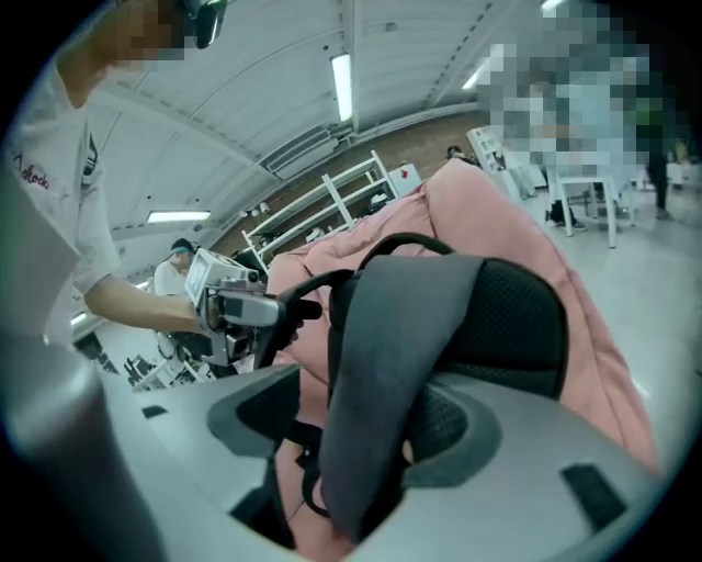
What's nearer the camera in this picture, the spot at pixel (293, 164) or the spot at pixel (310, 363)?
The spot at pixel (310, 363), by the look of it.
What's nearer the camera in this picture, the spot at pixel (213, 293) or the spot at pixel (335, 138)?
The spot at pixel (213, 293), by the look of it.
What's nearer the camera in this picture, the spot at pixel (336, 157) or the spot at pixel (502, 243)?
The spot at pixel (502, 243), by the look of it.
Can you tell how far the spot at pixel (333, 156) is from the camera (meters)?
Depth: 3.00 metres.
need distance the spot at pixel (335, 138) to the spot at pixel (310, 363)
Report lengths in meters.
Around 3.57 metres.
